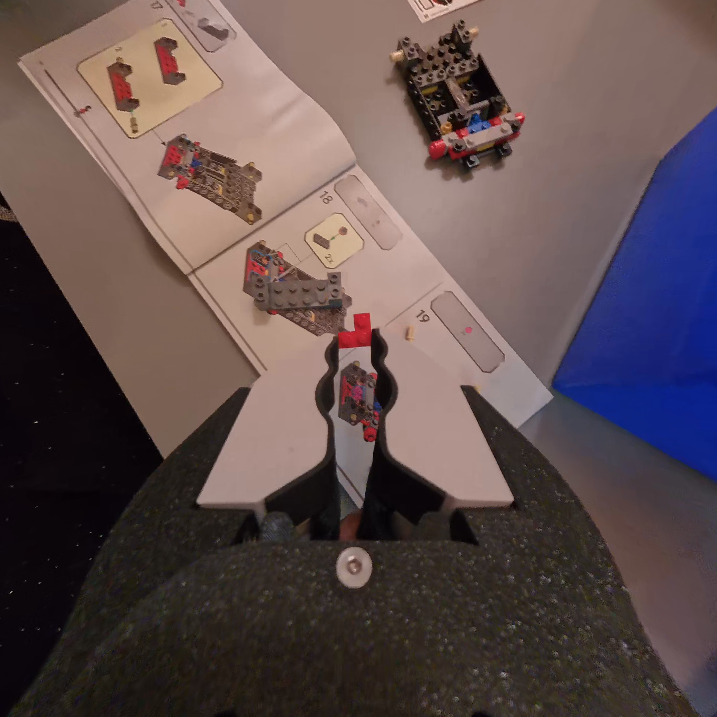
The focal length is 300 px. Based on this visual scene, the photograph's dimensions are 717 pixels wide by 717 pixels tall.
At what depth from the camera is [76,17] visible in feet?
0.663

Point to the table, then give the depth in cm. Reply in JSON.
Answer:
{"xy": [545, 191], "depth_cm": 20.0}

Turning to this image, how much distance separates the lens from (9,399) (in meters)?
0.166

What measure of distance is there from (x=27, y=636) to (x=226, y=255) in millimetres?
240

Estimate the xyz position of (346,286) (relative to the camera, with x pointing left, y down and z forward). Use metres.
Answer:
(0.007, -0.043, 0.183)

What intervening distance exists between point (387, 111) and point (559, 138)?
11.9 cm

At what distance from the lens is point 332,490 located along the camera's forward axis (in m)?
0.077

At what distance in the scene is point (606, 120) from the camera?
21.0 cm

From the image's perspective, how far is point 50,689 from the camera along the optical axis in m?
0.041

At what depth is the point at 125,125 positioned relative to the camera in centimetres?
19.2

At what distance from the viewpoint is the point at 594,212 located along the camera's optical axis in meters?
0.200

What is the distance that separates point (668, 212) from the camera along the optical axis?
161mm

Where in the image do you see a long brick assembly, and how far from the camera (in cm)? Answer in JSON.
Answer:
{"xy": [301, 295], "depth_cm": 17.8}

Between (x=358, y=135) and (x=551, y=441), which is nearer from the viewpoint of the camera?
(x=551, y=441)

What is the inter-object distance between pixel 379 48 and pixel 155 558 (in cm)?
30.0

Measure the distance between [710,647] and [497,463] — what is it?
0.227 meters

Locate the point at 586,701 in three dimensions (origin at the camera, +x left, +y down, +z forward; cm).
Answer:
(-2.8, 4.2, 3.7)

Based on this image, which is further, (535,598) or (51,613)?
(51,613)

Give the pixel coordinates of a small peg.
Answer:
(408, 333)

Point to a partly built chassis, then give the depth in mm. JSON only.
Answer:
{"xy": [456, 102], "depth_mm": 198}

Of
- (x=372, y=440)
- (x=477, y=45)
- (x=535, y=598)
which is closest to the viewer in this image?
(x=535, y=598)
